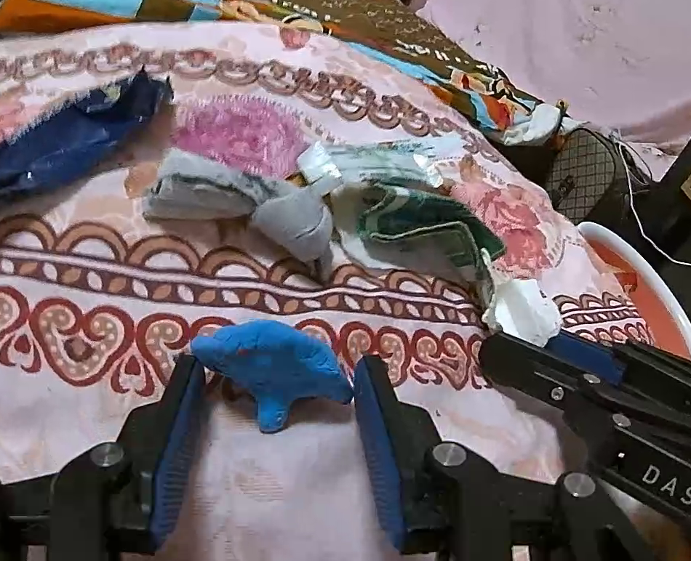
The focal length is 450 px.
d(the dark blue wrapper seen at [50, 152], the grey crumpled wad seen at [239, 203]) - 8 centimeters
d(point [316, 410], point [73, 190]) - 11 centimeters
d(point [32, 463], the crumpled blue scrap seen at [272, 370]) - 7 centimeters
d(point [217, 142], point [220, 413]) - 14 centimeters
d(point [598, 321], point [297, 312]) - 19 centimeters
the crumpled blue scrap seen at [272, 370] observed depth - 11 centimeters
